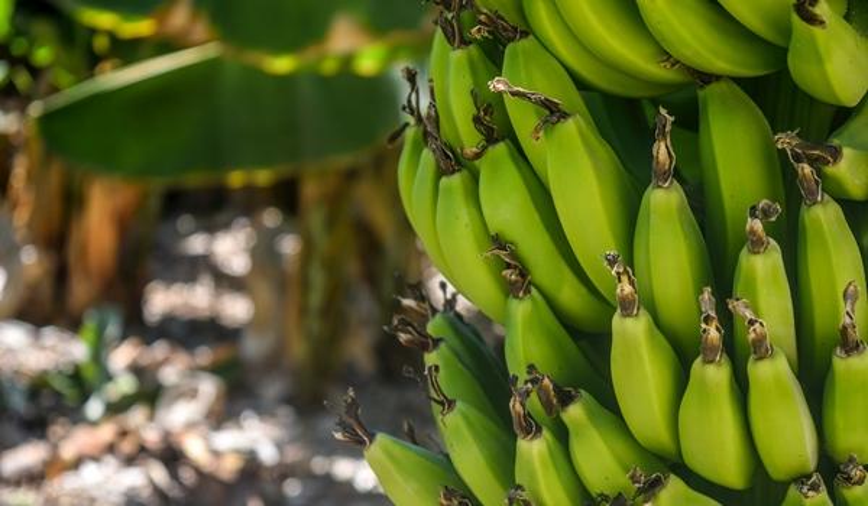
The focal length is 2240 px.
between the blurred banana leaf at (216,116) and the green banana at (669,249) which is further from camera the blurred banana leaf
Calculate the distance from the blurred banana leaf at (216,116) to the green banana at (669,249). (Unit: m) 1.78 m
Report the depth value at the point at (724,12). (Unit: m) 1.14 m
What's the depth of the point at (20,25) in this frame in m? 3.52 m
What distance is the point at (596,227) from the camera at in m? 1.16 m
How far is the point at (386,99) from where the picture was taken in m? 2.82 m
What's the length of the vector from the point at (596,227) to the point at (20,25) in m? 2.49 m
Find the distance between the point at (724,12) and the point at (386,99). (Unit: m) 1.69 m
